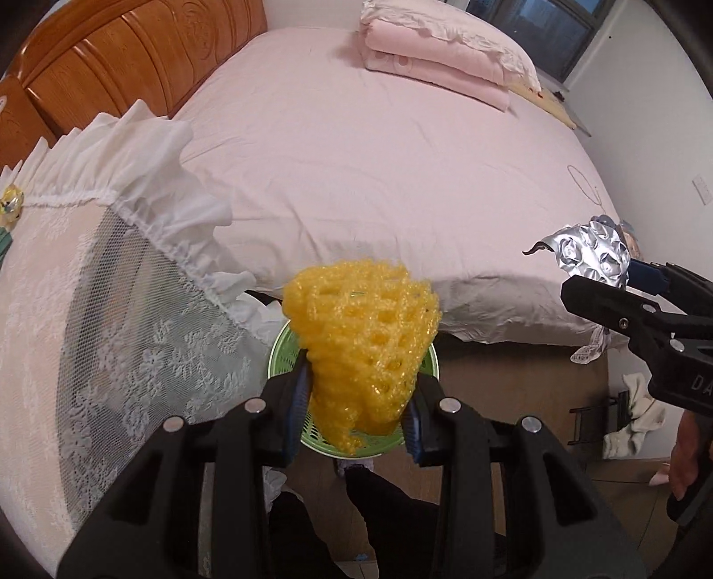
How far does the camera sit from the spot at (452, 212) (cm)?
Around 57.4 centimetres
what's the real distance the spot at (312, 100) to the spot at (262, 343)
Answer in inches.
Around 27.7 inches
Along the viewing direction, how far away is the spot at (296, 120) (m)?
Around 0.626 metres
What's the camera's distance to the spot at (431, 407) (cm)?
Around 7.7 centimetres
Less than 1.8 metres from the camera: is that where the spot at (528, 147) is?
Yep
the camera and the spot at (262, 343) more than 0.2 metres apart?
Yep
